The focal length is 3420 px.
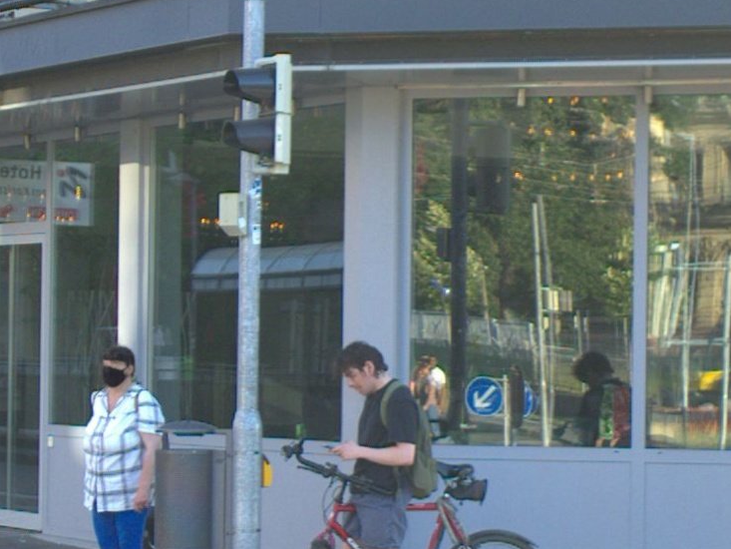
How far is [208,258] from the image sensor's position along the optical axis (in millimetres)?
23554

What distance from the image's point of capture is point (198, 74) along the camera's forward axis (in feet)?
68.3

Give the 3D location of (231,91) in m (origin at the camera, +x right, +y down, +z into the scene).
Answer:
(-0.87, -1.19, 22.38)

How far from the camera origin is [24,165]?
87.3ft

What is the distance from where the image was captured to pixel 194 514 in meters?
18.4

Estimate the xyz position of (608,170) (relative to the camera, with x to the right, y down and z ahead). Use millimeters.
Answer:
(1682, -715, 23872)

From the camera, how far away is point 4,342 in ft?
86.2

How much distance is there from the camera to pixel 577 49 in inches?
788

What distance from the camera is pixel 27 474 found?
26059 millimetres

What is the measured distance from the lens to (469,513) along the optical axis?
17.7 meters

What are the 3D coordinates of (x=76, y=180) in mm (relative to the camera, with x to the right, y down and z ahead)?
(-2115, -687, 24957)

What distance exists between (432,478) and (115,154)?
389 inches

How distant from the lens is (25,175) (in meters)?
26.6
